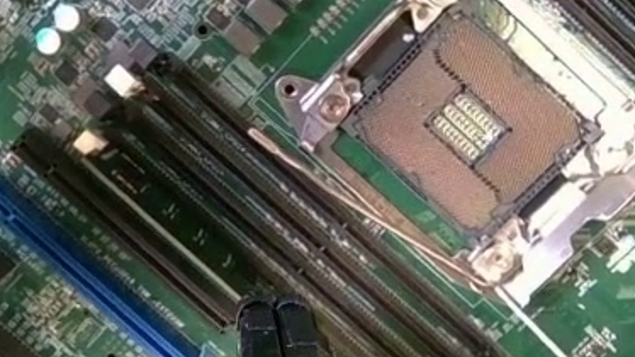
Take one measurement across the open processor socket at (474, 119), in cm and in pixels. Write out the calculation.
Real size ≈ 6.6 cm
Endpoints: (413, 188), (563, 23)
Size in pixels = √((563 - 413)² + (188 - 23)²) = 223 px
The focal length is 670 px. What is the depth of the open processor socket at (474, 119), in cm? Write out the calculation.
Distance from the camera = focal length · real size / size in pixels = 670 · 6.6 / 223 = 19.8 cm
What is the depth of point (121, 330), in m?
0.223
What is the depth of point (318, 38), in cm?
20.4
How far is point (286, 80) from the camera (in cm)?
20.5
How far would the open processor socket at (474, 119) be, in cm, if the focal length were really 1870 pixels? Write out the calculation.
Distance from the camera = focal length · real size / size in pixels = 1870 · 6.6 / 223 = 55.3 cm
